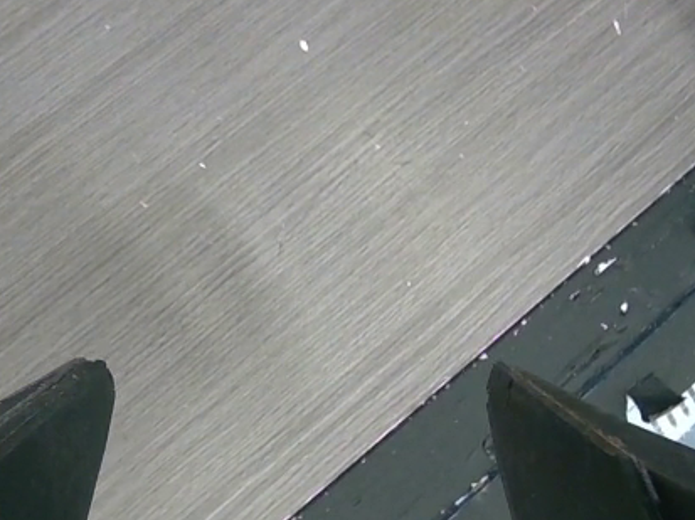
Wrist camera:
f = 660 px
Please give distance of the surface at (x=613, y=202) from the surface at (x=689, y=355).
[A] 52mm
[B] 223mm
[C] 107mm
C
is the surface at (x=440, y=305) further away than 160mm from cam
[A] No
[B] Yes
B
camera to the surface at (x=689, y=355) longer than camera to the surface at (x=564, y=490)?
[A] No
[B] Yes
B
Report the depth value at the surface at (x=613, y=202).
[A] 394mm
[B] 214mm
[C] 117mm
A
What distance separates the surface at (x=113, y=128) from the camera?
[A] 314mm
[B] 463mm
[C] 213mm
A
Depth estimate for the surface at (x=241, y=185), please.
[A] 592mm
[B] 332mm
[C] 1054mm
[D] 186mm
B
